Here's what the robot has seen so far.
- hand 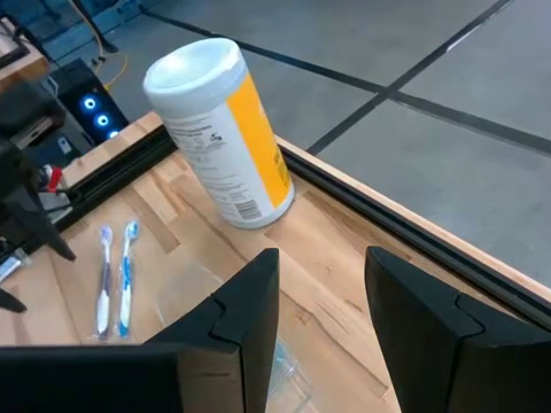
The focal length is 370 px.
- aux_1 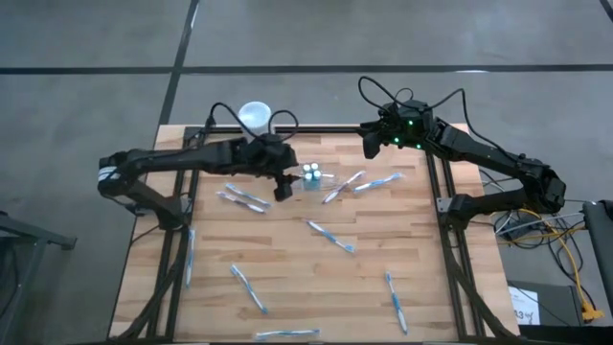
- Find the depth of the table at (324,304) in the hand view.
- ~39.5 centimetres
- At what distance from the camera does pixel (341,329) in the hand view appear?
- ~37.2 centimetres
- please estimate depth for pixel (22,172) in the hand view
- ~25.4 centimetres
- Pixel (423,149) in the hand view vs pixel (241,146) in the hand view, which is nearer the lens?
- pixel (241,146) in the hand view
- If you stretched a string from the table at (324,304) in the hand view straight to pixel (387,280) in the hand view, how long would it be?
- ~31.6 centimetres
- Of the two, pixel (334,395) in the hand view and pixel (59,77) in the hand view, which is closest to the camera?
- pixel (334,395) in the hand view
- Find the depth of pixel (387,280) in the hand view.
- ~9.2 centimetres
